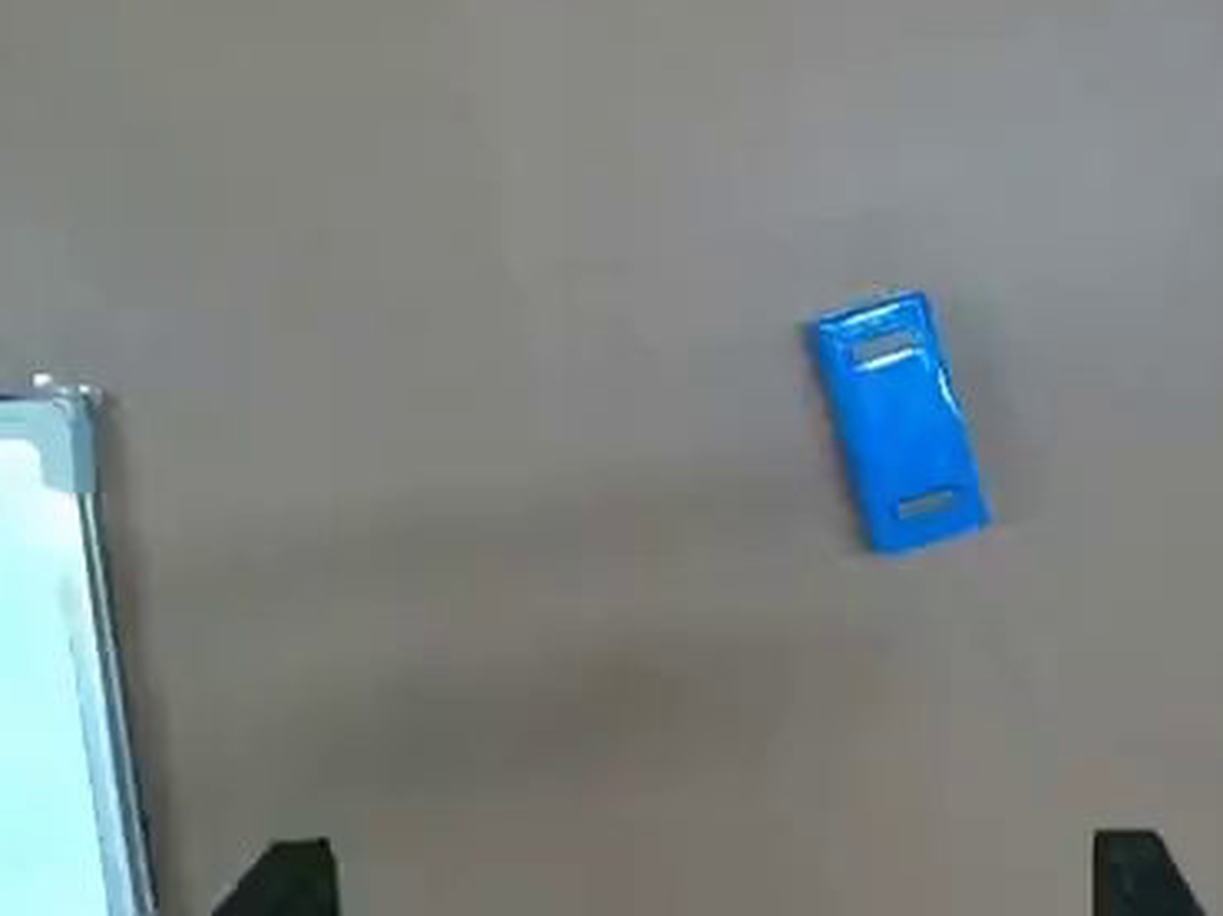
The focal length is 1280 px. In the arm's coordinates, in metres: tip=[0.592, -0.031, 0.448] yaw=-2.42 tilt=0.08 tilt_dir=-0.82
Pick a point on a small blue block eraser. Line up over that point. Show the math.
Small blue block eraser: pixel (877, 352)
Going straight down, the gripper lands at: (785, 478)
Error right in the picture ≈ 0.041 m
Error up in the picture ≈ 0.059 m
Picture right, in the arm's axes = (cos(yaw), sin(yaw)) = (cos(-2.42), sin(-2.42)) = (-0.751, -0.661)
Picture up, in the arm's axes = (-sin(yaw), cos(yaw)) = (0.661, -0.751)
Move = error right × picture right + error up × picture up = 0.041 × (-0.751, -0.661) + 0.059 × (0.661, -0.751) = (0.008, -0.071) m
Goal = tip + move = (0.592, -0.031) + (0.008, -0.071) = (0.600, -0.102) m
Distance to move = √(0.008² + (-0.071)²) = 0.071 m
Lined up before moving (within 0.02 m)? 0.071 ≥ 0.02, so no
